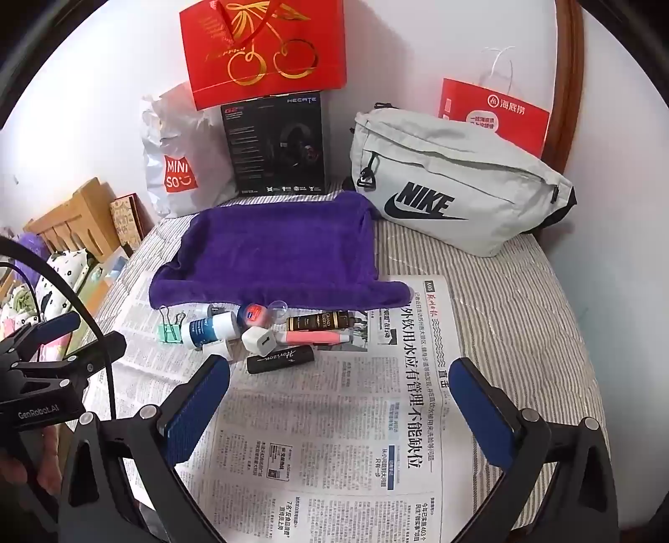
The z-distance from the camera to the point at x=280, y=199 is 21 in.
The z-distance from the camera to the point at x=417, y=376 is 11 in.
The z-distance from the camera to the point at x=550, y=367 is 10 in.
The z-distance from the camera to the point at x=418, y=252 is 16 in.
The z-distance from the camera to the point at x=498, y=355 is 11 in.
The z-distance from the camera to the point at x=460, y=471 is 8 in.
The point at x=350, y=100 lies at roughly 18 in from the camera.
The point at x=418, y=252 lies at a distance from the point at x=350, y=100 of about 14 in.
